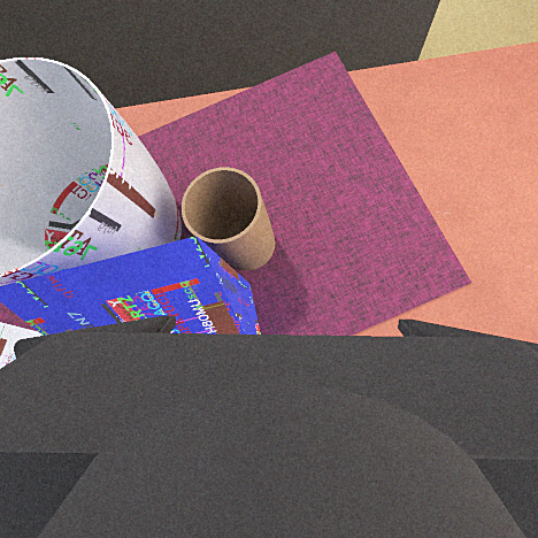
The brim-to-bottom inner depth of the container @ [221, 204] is 4in.
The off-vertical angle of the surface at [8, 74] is 0 deg.
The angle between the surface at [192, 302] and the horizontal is 55 deg.
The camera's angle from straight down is 16 deg.
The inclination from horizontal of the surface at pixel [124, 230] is 89 deg.
